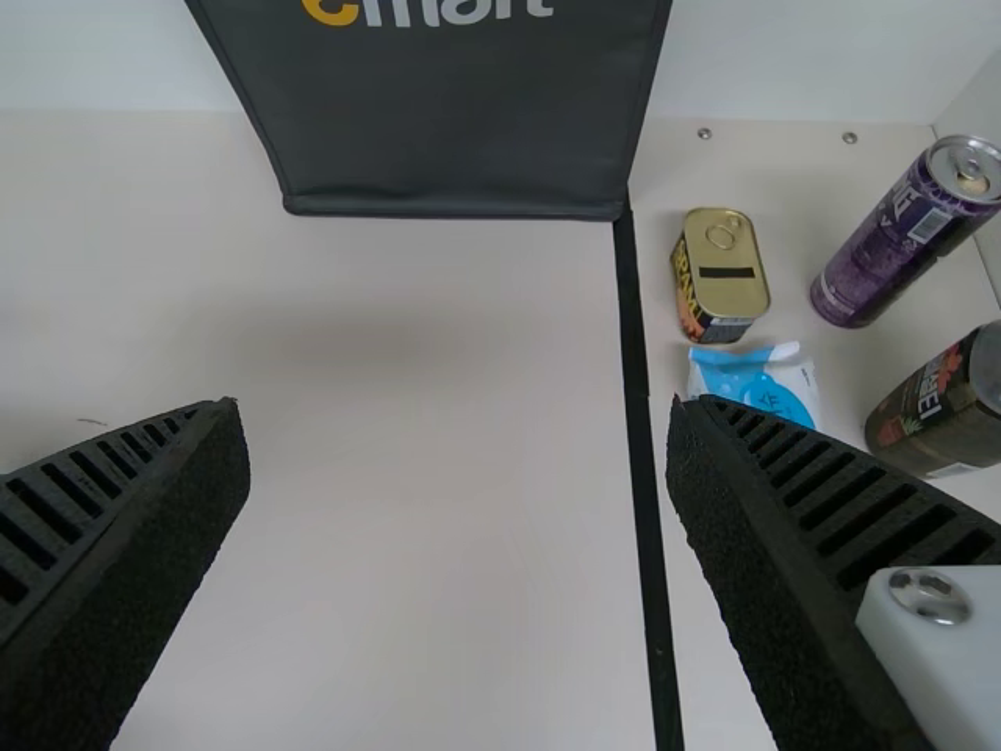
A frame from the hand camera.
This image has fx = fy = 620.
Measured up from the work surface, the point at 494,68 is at 5.8 inches.
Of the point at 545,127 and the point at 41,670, the point at 545,127 is lower.
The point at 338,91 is 5.0 inches above the work surface.
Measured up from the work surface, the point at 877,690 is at 14.6 inches.
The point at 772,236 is 0.0 inches above the work surface.
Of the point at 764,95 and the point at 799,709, the point at 799,709 is higher.
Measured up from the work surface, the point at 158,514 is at 13.8 inches.
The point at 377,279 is 0.0 inches above the work surface.
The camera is 17.1 inches above the work surface.
